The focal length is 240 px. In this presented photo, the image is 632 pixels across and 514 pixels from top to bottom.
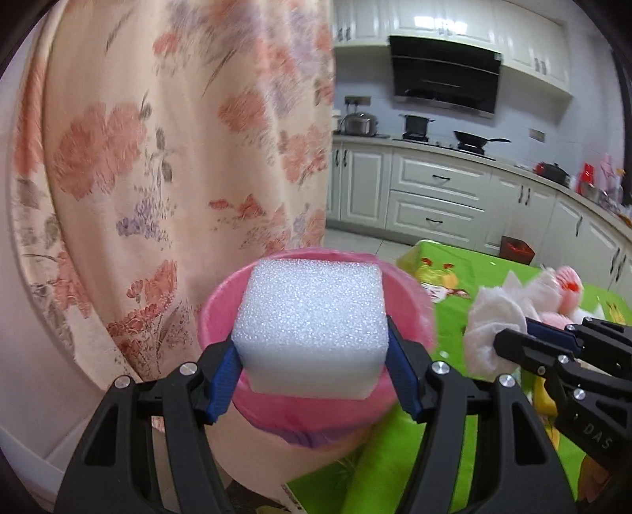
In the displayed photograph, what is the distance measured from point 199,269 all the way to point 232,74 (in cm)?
30.2

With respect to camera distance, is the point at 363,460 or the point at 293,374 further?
the point at 363,460

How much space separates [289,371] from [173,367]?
273 millimetres

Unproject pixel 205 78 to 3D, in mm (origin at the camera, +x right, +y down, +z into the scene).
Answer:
(-155, -257, 248)

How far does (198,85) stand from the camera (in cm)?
24.4

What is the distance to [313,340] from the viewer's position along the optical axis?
0.094 m

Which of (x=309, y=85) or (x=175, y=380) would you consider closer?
(x=175, y=380)

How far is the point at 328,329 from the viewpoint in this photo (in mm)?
99

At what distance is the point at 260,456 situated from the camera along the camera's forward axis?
0.262m

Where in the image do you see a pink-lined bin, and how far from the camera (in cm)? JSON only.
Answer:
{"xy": [221, 316], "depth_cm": 26.4}

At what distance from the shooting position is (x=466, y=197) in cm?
143.3

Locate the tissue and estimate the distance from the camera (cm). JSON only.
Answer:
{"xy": [493, 328], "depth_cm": 11.4}

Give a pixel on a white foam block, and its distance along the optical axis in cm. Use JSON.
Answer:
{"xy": [311, 324], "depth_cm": 10.0}

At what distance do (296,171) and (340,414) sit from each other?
47.7 centimetres

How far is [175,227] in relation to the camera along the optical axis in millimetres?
289

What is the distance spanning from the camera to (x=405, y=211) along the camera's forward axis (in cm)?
170.1

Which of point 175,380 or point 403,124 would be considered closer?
point 175,380

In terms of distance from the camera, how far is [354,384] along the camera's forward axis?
10.3 cm

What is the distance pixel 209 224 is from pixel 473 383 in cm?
37.4

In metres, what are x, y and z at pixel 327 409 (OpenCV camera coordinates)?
(0.009, 0.108, 0.153)

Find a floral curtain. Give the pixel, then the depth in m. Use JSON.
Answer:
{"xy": [177, 138], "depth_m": 0.253}
